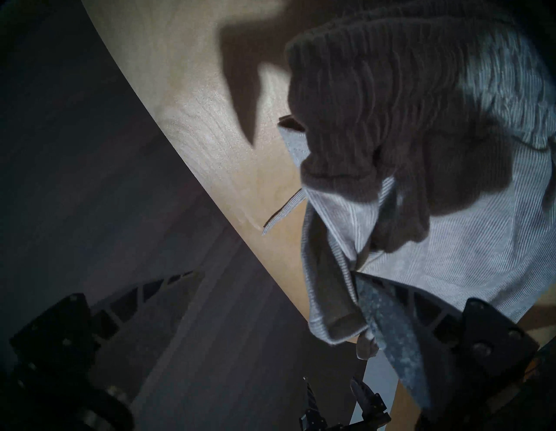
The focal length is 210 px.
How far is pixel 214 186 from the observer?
0.249 metres

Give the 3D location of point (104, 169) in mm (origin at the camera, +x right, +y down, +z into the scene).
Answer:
(-510, -137, 571)

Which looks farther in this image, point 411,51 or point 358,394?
point 358,394

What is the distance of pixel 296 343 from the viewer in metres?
1.706

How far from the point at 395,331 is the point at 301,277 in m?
0.281

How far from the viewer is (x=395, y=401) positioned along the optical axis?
1033 millimetres

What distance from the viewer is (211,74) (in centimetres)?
14.3

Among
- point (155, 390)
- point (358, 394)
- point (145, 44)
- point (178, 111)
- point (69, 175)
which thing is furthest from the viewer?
point (155, 390)

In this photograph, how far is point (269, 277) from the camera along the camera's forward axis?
1331mm

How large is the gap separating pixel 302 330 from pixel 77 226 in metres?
1.818

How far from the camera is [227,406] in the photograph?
3.362 feet

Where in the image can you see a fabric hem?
[328, 295]

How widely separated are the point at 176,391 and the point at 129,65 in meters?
1.123

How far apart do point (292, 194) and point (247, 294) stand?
1068 millimetres

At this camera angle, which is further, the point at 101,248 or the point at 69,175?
the point at 101,248

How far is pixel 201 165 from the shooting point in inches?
9.00

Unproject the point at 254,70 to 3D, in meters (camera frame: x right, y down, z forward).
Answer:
(-0.014, -0.095, 0.131)

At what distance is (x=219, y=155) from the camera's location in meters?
0.204
